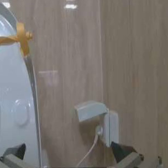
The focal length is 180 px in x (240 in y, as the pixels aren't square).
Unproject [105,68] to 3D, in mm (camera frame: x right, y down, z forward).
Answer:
(87, -49, 761)

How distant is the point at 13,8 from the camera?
0.725m

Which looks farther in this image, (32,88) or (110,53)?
(110,53)

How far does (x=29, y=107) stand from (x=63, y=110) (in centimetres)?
34.3

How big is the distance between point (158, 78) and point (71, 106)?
1.222 ft

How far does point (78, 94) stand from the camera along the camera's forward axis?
740 mm

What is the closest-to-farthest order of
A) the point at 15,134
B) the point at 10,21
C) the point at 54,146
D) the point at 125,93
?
the point at 15,134, the point at 10,21, the point at 125,93, the point at 54,146

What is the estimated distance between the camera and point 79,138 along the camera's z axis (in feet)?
2.367

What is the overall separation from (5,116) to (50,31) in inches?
16.92

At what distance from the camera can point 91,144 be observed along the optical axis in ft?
2.387

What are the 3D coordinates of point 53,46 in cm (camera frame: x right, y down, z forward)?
(-13.1, -11.9, 74.2)

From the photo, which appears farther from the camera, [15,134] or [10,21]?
[10,21]

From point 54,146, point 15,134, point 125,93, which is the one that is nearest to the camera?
point 15,134

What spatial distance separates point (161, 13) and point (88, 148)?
1.494 ft

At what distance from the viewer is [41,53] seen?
0.728 m

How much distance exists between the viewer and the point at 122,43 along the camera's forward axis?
627 mm

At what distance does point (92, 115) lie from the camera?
634 millimetres

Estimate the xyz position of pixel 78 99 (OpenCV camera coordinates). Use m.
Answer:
(-0.024, 0.047, 0.738)

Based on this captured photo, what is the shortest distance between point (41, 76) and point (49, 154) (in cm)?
24.0

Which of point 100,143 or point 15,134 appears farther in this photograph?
point 100,143

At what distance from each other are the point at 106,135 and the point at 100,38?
0.321 meters

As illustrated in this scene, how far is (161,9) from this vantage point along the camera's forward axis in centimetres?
43.8

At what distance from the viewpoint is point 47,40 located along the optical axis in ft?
2.429
